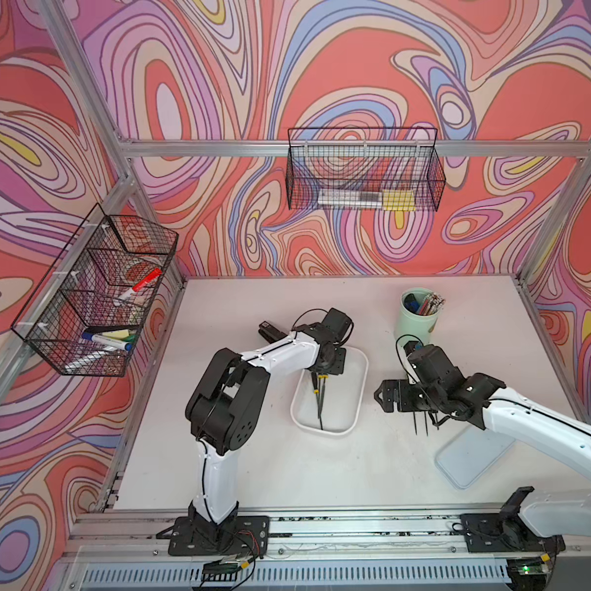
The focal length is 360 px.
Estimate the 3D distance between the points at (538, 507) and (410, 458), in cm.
28.9
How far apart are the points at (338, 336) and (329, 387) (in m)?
0.223
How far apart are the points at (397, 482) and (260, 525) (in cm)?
30.9
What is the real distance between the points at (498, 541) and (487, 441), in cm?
20.3
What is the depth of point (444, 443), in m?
0.871
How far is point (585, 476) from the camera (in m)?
0.469
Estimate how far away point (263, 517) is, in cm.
76.6
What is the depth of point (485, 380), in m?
0.601
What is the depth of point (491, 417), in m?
0.557
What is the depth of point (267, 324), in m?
1.061
